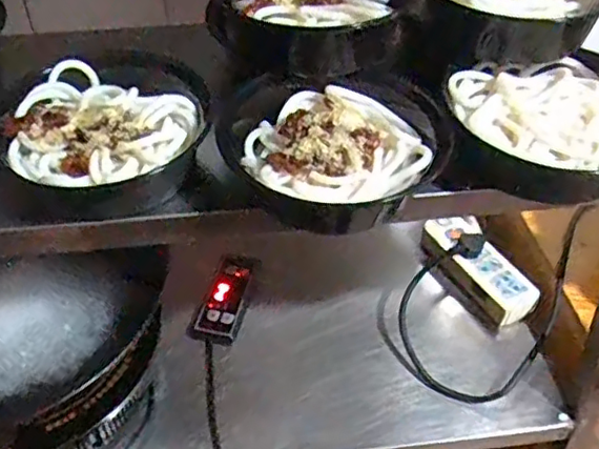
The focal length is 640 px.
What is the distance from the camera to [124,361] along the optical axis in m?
0.651

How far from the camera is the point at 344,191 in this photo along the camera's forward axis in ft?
1.498

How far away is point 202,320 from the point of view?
0.777 metres

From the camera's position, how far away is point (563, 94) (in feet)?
1.677

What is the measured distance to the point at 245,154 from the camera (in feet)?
1.624

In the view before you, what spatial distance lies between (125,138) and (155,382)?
36.6 centimetres

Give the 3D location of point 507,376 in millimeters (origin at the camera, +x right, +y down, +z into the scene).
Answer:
(235, 172, 736)

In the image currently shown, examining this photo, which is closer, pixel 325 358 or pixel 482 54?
pixel 482 54

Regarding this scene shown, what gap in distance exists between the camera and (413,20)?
1.787ft

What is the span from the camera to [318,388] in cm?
74.0

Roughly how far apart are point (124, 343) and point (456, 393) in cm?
36.8

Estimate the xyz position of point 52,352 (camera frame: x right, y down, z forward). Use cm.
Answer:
(-24.1, 12.5, 61.7)

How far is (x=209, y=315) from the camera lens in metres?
0.778

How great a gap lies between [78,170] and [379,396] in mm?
440

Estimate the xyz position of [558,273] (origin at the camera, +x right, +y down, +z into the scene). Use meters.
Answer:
(0.313, 0.059, 0.783)

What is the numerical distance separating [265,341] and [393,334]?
0.507 ft

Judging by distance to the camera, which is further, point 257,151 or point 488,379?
point 488,379

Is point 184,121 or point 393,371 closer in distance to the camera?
point 184,121

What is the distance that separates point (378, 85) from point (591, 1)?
0.617 ft

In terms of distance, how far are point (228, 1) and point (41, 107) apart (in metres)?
0.175

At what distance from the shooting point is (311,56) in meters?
0.513
